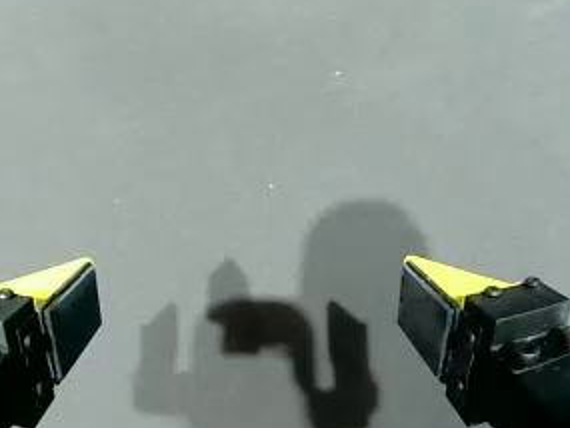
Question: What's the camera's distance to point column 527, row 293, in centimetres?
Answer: 8.2

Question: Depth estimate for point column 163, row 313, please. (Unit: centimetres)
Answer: 24.2

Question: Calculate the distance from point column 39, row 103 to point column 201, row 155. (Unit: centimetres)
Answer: 13.7

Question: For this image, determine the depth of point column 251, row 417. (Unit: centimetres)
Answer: 22.8

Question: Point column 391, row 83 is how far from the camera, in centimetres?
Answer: 26.6

